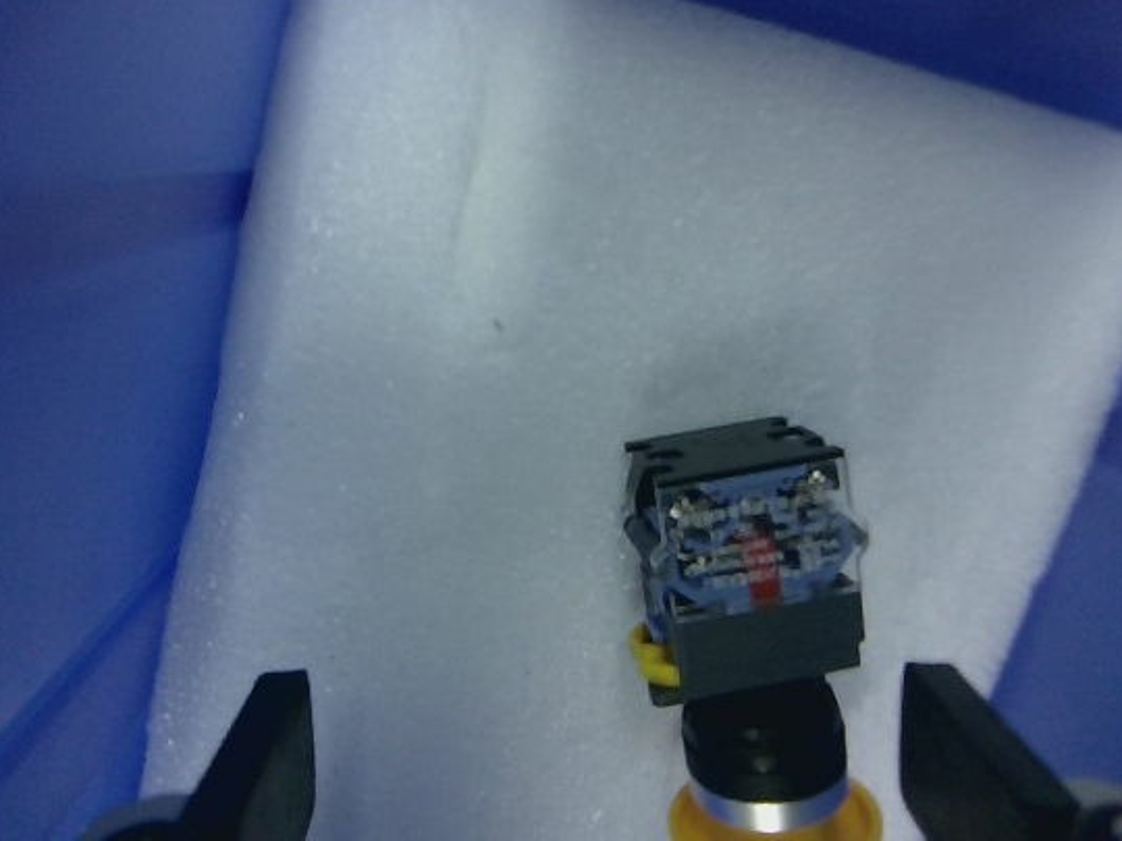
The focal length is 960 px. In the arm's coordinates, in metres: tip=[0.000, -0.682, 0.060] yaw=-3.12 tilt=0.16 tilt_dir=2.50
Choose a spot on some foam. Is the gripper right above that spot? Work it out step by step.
Foam: pixel (574, 212)
Going straight down, the gripper lands at: (549, 556)
Offset right in the picture ≈ 0.007 m
Offset up in the picture ≈ 0.075 m
Picture right, in the arm's axes = (cos(yaw), sin(yaw)) = (cos(-3.12), sin(-3.12)) = (-1.000, -0.022)
Picture up, in the arm's axes = (-sin(yaw), cos(yaw)) = (0.022, -1.000)
Move = offset right × picture right + offset up × picture up = 0.007 × (-1.000, -0.022) + 0.075 × (0.022, -1.000) = (-0.005, -0.075) m
Goal = tip + move = (0.000, -0.682) + (-0.005, -0.075) = (-0.005, -0.757) m
Length of the move = √((-0.005)² + (-0.075)²) = 0.075 m
Lined up (within 0.02 m)? 0.075 ≥ 0.02, so no
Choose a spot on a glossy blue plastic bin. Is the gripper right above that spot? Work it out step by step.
Glossy blue plastic bin: pixel (71, 5)
Going straight down, the gripper lands at: (549, 556)
Offset right in the picture ≈ -0.066 m
Offset up in the picture ≈ 0.107 m
Picture right, in the arm's axes = (cos(yaw), sin(yaw)) = (cos(-3.12), sin(-3.12)) = (-1.000, -0.022)
Picture up, in the arm's axes = (-sin(yaw), cos(yaw)) = (0.022, -1.000)
Move = offset right × picture right + offset up × picture up = -0.066 × (-1.000, -0.022) + 0.107 × (0.022, -1.000) = (0.068, -0.106) m
Goal = tip + move = (0.000, -0.682) + (0.068, -0.106) = (0.068, -0.788) m
Length of the move = √(0.068² + (-0.106)²) = 0.126 m
Lined up (within 0.02 m)? 0.126 ≥ 0.02, so no
